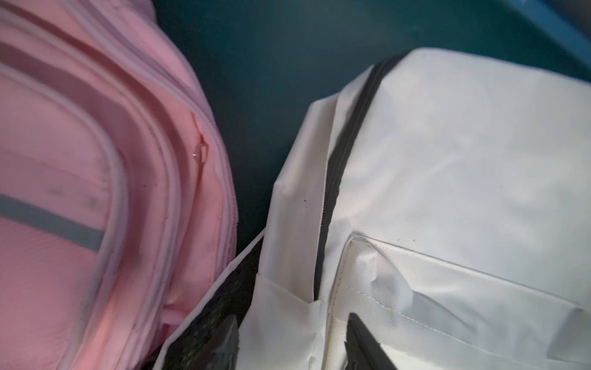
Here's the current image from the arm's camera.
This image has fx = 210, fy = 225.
fingertips to the pink backpack at pixel (95, 199) along approach axis ... 1.1 inches
left-right and up-down from the tool axis to the pink backpack at pixel (95, 199) ... 3.8 inches left, then 1.6 inches up
